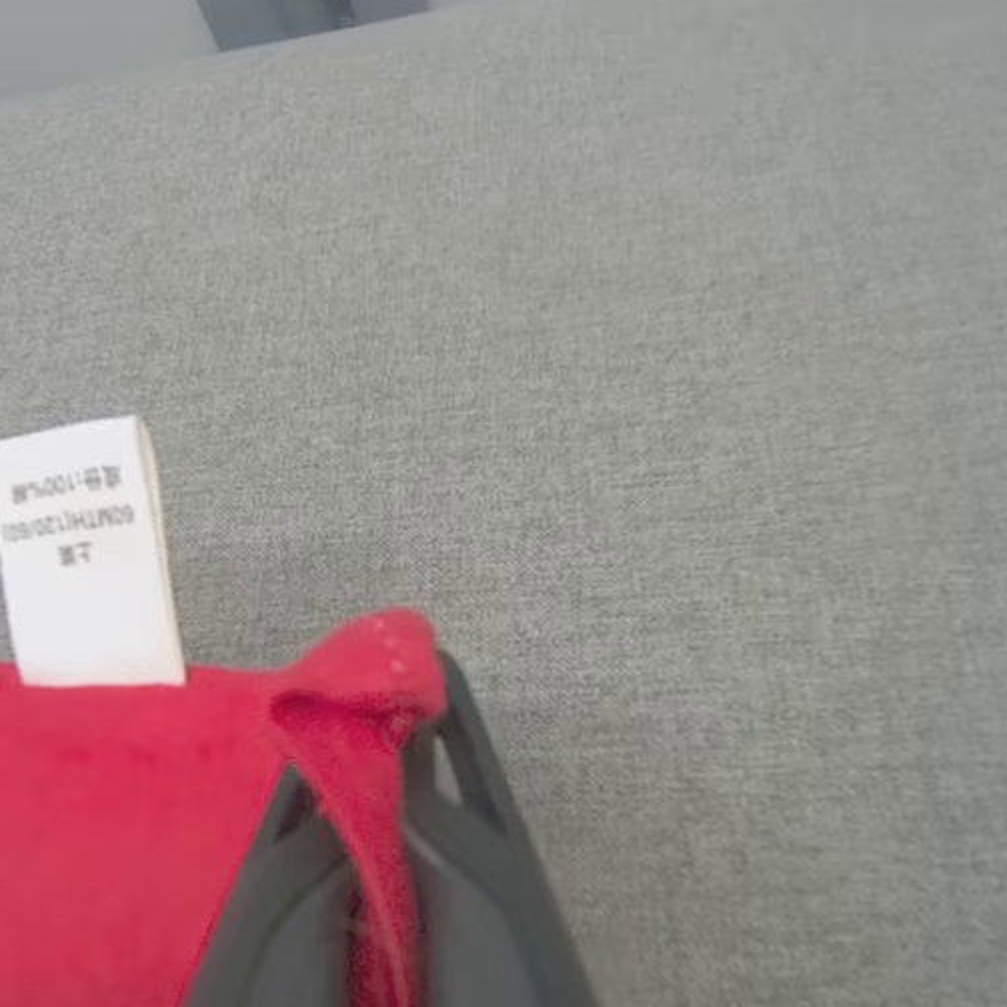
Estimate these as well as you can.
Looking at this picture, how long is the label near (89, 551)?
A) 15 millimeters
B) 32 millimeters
B

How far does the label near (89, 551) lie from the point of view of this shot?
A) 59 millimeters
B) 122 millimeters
B

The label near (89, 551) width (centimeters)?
2.1 centimeters.

